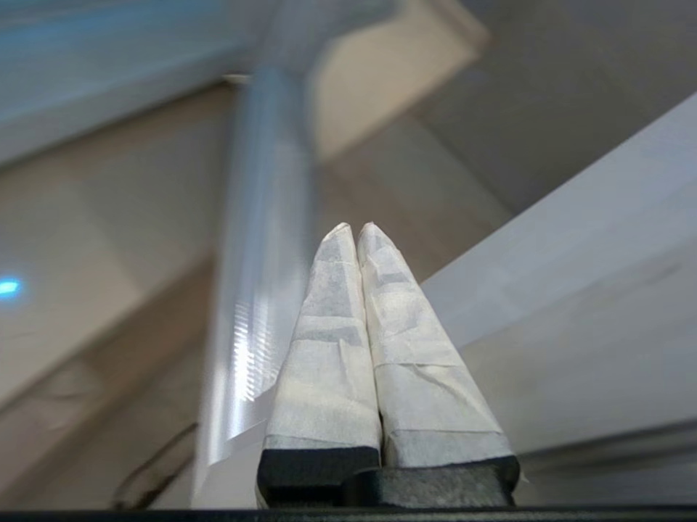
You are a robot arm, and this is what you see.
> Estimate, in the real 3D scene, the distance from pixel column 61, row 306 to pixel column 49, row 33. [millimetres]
190 mm
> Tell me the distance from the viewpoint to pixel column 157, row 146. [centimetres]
37.7 cm
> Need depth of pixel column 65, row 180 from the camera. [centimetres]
32.1 cm
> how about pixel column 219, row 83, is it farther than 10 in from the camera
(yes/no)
yes
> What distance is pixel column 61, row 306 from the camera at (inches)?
11.1 in
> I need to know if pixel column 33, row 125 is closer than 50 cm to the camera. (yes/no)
yes
